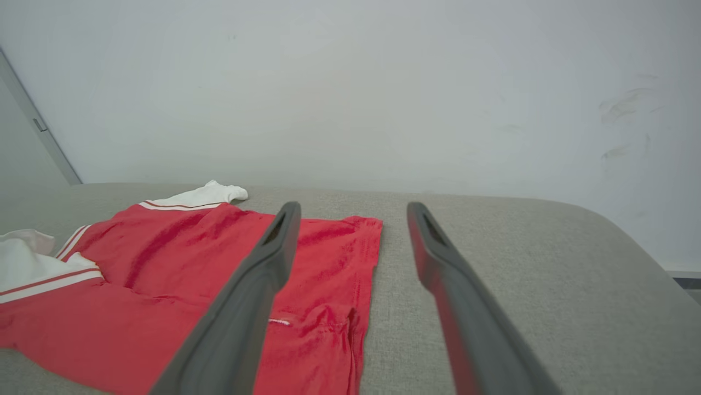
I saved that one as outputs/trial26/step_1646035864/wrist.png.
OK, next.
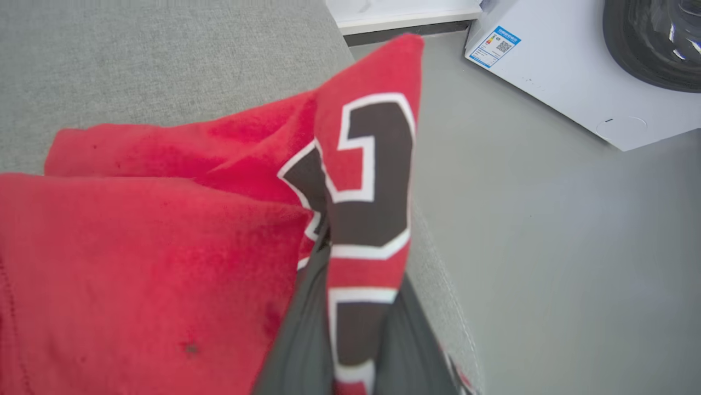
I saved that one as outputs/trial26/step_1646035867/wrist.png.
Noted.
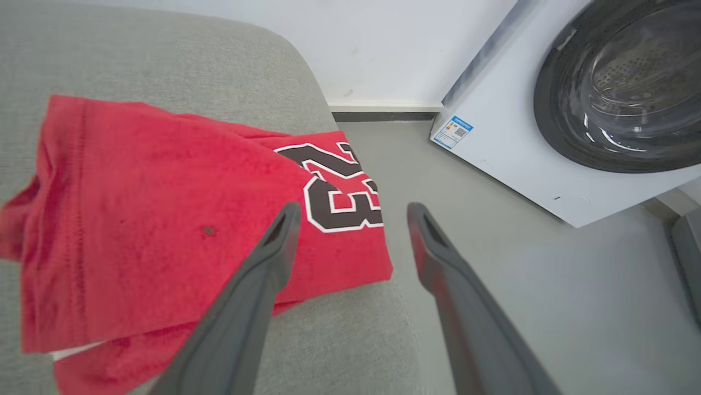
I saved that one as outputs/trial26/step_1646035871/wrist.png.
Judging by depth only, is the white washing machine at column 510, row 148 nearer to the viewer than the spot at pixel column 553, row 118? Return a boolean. false
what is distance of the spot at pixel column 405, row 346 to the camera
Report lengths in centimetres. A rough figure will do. 20
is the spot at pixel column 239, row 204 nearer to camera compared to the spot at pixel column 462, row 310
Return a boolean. false
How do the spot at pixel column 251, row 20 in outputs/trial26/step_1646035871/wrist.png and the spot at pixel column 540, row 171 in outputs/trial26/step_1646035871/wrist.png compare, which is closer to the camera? spot at pixel column 251, row 20 in outputs/trial26/step_1646035871/wrist.png
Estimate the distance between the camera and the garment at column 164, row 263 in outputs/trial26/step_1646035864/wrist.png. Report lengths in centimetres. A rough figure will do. 31
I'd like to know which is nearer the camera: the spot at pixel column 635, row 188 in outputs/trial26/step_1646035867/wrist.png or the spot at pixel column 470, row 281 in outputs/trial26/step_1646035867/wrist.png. spot at pixel column 470, row 281 in outputs/trial26/step_1646035867/wrist.png
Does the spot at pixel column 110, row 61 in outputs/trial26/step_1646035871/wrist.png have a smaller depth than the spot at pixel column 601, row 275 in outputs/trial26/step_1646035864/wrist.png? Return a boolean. true
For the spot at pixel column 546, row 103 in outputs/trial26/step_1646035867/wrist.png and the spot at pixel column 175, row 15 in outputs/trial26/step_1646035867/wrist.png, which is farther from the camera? spot at pixel column 546, row 103 in outputs/trial26/step_1646035867/wrist.png
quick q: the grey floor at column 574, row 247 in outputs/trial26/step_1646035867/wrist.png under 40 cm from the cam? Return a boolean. false
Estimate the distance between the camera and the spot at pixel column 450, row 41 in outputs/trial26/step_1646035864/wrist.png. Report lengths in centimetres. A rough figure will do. 46
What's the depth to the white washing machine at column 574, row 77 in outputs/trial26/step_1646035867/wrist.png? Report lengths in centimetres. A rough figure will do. 67
